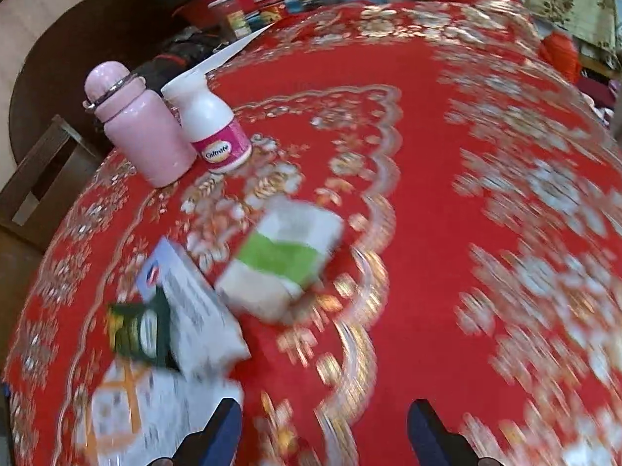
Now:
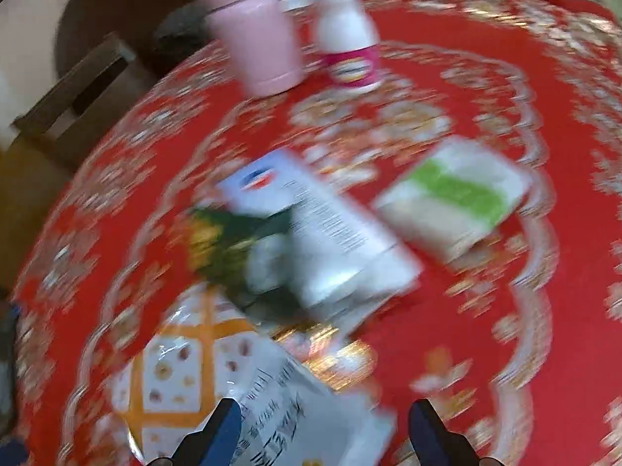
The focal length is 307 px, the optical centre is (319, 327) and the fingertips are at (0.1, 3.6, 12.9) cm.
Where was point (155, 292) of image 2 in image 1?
[95, 371]
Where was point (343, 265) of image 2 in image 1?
[196, 345]
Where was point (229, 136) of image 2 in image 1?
[137, 232]
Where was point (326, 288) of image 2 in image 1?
[189, 364]
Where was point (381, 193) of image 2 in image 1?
[222, 274]
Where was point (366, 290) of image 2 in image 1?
[213, 357]
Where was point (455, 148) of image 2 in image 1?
[279, 214]
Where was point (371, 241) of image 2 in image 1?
[212, 321]
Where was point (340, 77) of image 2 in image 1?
[212, 159]
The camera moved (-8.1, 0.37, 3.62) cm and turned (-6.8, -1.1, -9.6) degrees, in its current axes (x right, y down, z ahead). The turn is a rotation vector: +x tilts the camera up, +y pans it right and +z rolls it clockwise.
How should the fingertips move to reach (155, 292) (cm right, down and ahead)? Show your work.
Match in image 1: (95, 371)
Lens distortion: too large to triangulate
Depth by eye ~ 17.2 cm
Right of the camera ~ -10.4 cm
Down from the camera ~ -2.2 cm
Offset = (right, down, depth) - fingertips = (-10.4, -2.2, 17.2) - (0.1, 3.6, 12.9) = (-10.5, -5.8, 4.3) cm
Between the fingers? no
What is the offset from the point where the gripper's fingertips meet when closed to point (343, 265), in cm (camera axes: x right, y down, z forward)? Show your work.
Match in image 1: (196, 345)
Lens distortion: too large to triangulate
Depth by eye ~ 13.7 cm
Right of the camera = (x - centre x) * depth / focal length = (343 - 319) * 13.7 / 307 = 1.1 cm
Down from the camera = (y - centre y) * depth / focal length = (265 - 327) * 13.7 / 307 = -2.8 cm
Offset = (right, down, depth) - fingertips = (1.1, -2.8, 13.7) - (0.1, 3.6, 12.9) = (1.0, -6.4, 0.8) cm
Between the fingers? no
